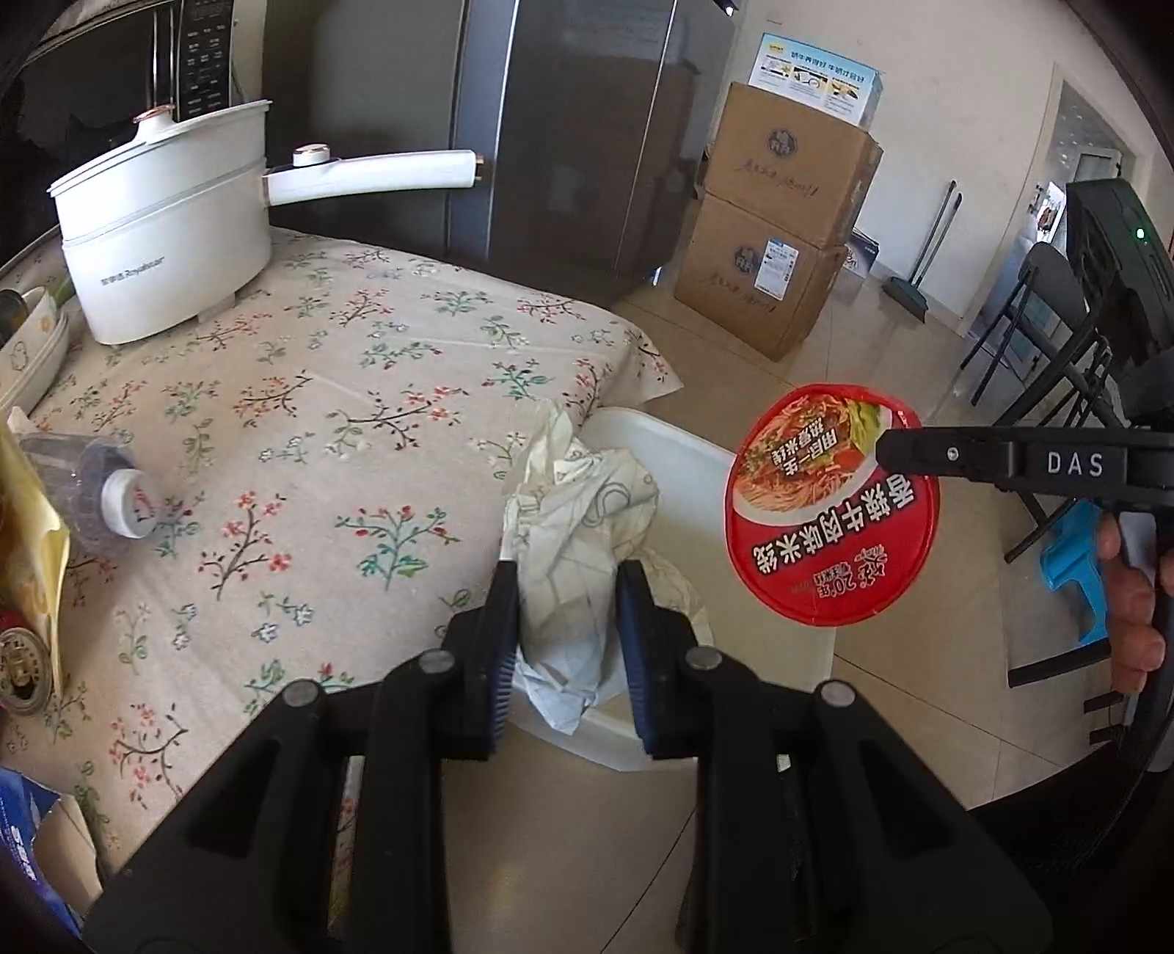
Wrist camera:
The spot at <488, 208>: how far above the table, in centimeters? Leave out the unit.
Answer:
2.2
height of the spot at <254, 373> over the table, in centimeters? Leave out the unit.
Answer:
0.0
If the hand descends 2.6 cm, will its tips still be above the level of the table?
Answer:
Yes.
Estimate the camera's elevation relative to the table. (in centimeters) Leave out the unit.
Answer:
16.9
